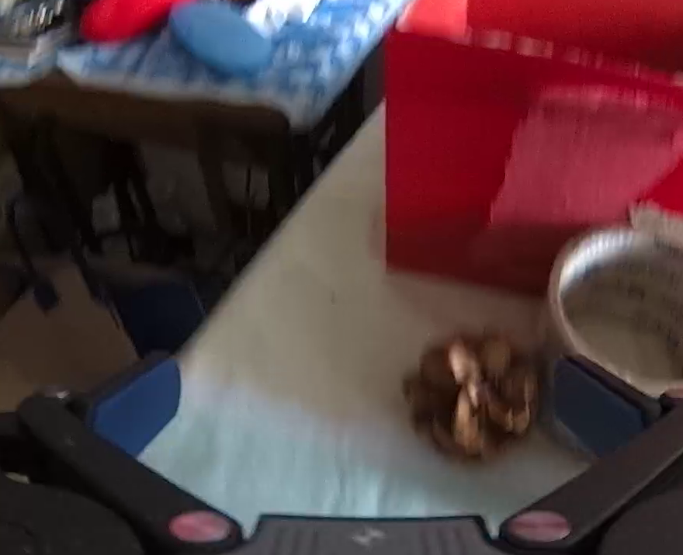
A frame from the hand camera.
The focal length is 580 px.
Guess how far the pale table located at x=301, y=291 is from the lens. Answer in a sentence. It's 11.1 inches away.
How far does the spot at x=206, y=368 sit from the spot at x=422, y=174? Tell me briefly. Estimated: 5.0 inches.
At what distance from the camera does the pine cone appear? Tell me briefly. Roughly 8.0 inches from the viewpoint.
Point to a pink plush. I'd need a view that shows the pink plush, and this one doesn't.
